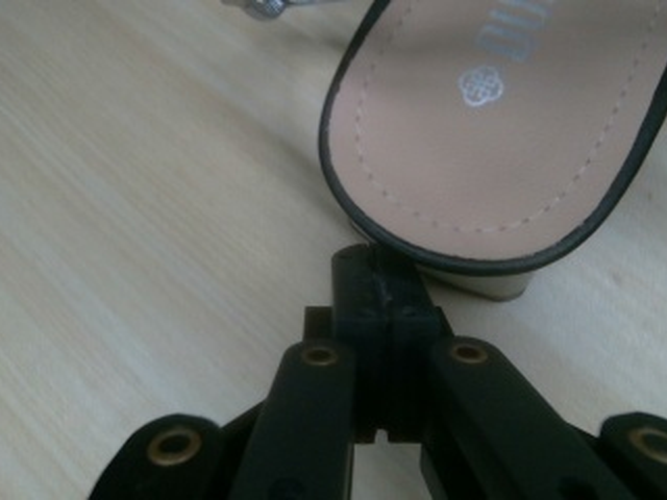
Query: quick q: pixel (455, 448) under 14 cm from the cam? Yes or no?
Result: yes
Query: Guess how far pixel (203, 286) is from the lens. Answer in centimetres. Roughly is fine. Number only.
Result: 13
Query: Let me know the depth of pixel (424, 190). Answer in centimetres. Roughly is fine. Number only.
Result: 11
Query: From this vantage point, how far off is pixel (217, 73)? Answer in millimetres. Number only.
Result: 147
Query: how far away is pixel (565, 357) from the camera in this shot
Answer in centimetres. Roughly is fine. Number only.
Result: 12
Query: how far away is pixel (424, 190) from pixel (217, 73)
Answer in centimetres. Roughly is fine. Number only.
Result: 8
